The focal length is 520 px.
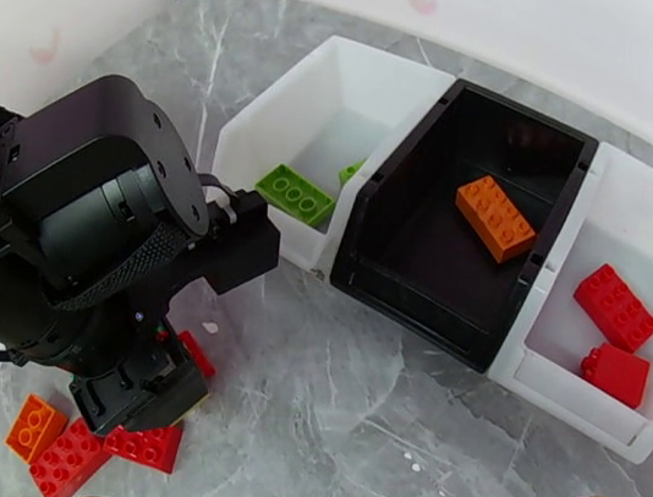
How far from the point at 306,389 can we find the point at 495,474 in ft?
0.451

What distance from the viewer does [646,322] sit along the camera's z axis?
30.3 cm

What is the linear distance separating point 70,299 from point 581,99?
512 millimetres

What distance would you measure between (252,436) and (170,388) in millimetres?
80

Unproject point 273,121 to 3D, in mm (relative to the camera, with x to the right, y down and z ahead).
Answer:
(-43, -101, 401)

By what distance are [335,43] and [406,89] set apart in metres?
0.074

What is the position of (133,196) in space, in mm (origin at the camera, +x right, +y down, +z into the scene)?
(-62, -17, 155)

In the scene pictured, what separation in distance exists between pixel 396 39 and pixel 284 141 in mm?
219

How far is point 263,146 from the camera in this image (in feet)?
1.326

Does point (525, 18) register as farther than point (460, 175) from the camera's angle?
Yes

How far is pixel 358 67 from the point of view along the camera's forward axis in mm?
425

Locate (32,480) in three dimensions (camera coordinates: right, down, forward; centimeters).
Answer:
(-22.8, 17.3, 31.1)

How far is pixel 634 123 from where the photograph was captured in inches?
17.75

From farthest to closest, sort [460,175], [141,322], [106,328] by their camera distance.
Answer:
1. [460,175]
2. [141,322]
3. [106,328]

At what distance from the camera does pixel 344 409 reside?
0.324 metres

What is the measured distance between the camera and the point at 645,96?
0.421 meters

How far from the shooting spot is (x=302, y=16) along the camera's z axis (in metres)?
0.593

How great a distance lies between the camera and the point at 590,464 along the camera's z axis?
0.279 m

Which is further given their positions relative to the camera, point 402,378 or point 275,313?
point 275,313

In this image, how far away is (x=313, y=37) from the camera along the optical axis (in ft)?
1.843

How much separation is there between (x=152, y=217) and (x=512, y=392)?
0.853 ft

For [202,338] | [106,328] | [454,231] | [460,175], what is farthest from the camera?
[460,175]

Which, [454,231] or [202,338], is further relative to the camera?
[454,231]
